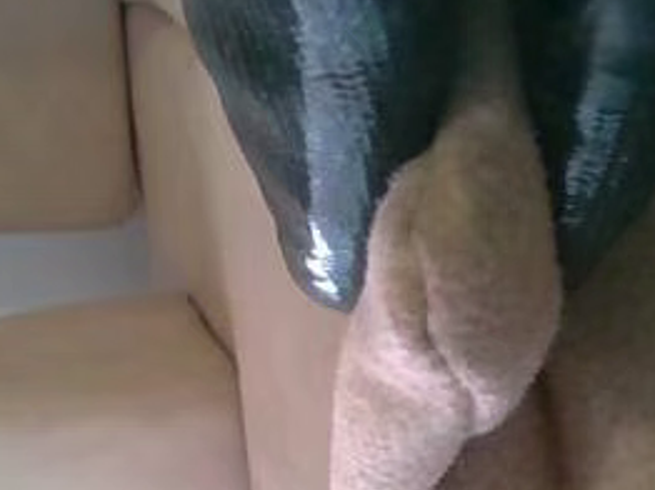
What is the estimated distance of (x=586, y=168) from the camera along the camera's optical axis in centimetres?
7.0

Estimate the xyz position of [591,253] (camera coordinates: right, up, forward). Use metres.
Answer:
(0.021, -0.001, 0.079)

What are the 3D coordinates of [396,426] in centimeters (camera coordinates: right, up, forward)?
(0.6, -1.5, 8.5)

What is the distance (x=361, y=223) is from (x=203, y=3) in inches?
0.76

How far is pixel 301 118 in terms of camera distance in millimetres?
65

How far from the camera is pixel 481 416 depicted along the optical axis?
79mm

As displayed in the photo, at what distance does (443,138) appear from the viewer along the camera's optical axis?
0.216 feet

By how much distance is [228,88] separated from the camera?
0.227 ft

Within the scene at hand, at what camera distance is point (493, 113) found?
0.217 ft

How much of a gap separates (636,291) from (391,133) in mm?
37

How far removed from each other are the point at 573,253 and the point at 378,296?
0.02 m

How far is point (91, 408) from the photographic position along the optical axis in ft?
2.86

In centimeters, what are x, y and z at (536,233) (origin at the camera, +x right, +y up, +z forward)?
(1.4, 0.1, 6.7)

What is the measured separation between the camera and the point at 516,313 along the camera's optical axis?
66 mm

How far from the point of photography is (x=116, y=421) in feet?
2.85
